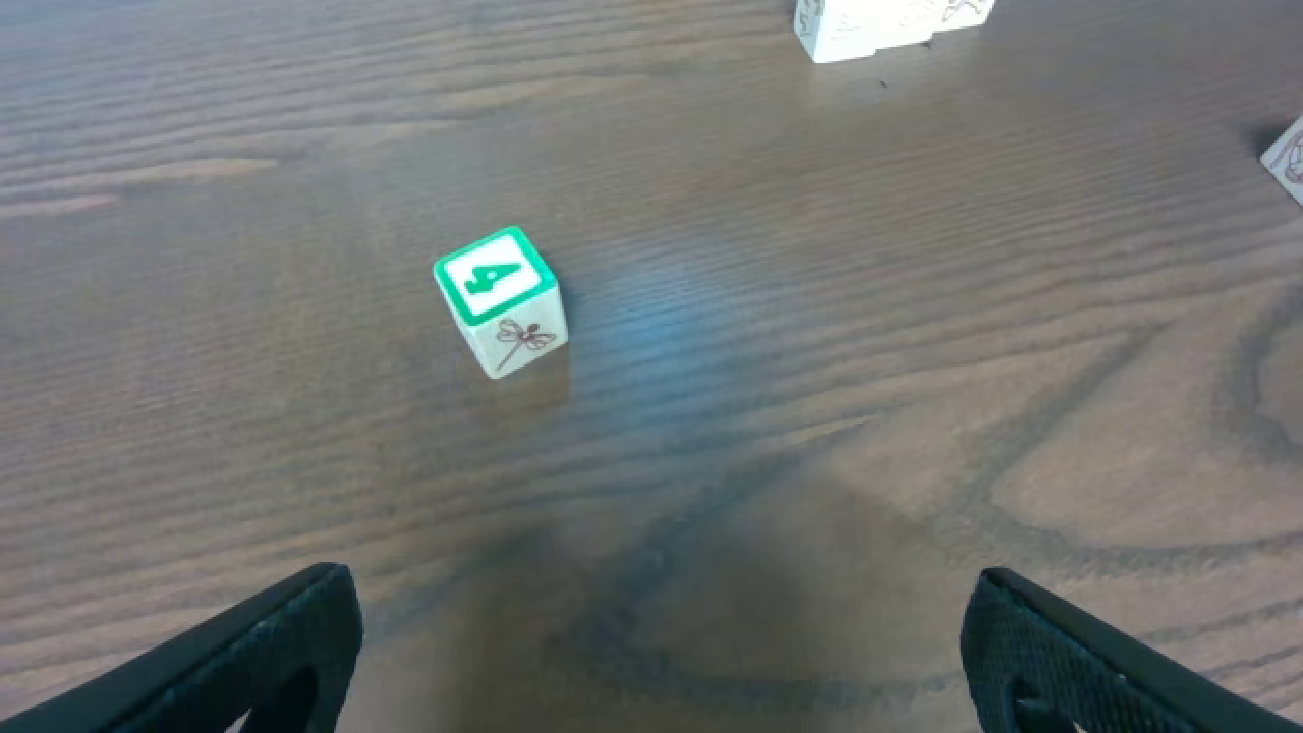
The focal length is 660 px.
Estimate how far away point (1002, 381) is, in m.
0.21
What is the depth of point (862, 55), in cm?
29.7
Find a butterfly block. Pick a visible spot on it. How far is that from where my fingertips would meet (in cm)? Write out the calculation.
Where the fingertips would meet: pixel (650, 601), depth ≈ 9.5 cm
Butterfly block: pixel (495, 277), depth ≈ 19.8 cm
Ahead = object depth - fingertip depth = 19.8 - 9.5 = 10.3 cm
Right of the fingertips ≈ -4.7 cm
Down from the fingertips ≈ -6.0 cm
Total distance = sqrt(ahead^2 + right^2 + down^2) = sqrt(10.3^2 + (-4.7)^2 + (-6.0)^2) = 12.8 cm
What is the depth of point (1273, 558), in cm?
18.2
